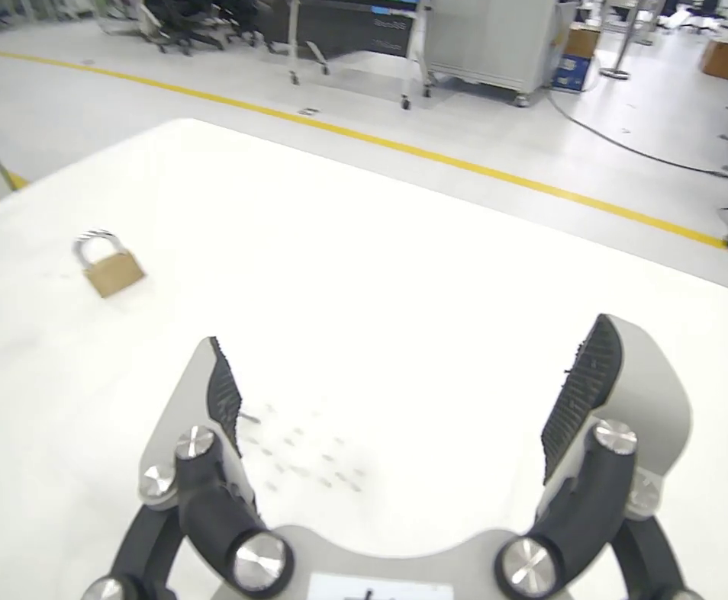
Quick one: the point at (x=571, y=518) or the padlock at (x=107, y=272), which is farther out from the camera? Tell me briefly. The padlock at (x=107, y=272) is the farther one.
Need to know how much deeper the point at (x=484, y=38) is than the point at (x=557, y=153). (in meters) Tell me briefly. by 0.475 m
Which has the larger depth value, the point at (x=113, y=371) or the point at (x=46, y=562)? Tell me briefly. The point at (x=113, y=371) is the more distant one.
camera to the point at (x=549, y=307) distance pls
(in meters) Tell me briefly. It's about 0.333 m away.
how far away is the point at (x=406, y=340) from the camera in this shot
(in meters) Tell me briefly. Close to 0.312 m.
